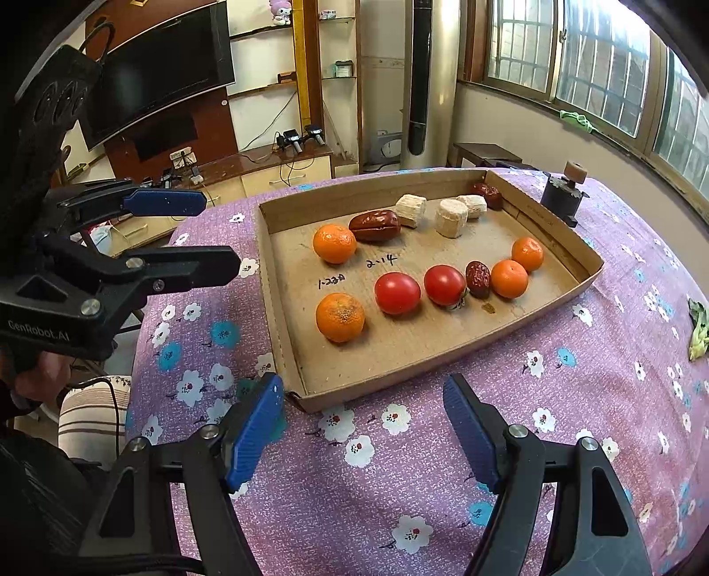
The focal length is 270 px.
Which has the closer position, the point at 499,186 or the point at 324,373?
the point at 324,373

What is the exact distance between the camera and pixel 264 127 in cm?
159.0

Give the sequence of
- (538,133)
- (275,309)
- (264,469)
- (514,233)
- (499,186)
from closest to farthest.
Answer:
(264,469) < (275,309) < (514,233) < (499,186) < (538,133)

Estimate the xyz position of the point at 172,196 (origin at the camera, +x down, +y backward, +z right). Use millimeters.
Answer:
(-70, -134, -122)

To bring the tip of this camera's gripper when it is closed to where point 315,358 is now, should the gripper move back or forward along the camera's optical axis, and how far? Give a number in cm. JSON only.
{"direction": "forward", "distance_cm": 5.0}

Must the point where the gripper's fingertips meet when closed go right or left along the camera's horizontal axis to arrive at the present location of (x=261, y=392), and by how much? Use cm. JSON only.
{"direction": "left", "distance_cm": 3.9}

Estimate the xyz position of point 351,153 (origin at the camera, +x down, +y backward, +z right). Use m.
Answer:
(-1.183, -1.898, -0.084)

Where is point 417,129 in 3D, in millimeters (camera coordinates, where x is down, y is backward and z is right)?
(-1213, -1567, 380)

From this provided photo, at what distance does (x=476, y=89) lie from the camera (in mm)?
1311

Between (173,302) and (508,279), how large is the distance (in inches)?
11.37

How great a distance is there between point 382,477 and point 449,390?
69 millimetres

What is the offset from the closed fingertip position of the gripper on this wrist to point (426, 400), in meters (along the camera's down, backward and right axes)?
(0.023, -0.031, 0.039)

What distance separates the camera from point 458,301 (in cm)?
18.9

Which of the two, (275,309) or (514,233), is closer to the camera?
(275,309)

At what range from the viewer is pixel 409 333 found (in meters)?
0.19

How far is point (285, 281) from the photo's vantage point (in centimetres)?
22.5

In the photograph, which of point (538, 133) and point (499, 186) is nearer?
point (499, 186)

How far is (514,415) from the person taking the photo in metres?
0.15

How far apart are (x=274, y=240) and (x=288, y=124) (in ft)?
6.26

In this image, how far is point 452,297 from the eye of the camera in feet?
0.61

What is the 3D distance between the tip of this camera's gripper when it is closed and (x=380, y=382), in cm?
1.8

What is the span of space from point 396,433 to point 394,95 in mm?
2225

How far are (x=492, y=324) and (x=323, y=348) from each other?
12.9 centimetres

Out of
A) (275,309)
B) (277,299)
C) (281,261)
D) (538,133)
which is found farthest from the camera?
(538,133)

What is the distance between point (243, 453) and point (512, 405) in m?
0.16

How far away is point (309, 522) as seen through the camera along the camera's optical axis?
0.11 m

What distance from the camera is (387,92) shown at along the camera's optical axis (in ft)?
5.19
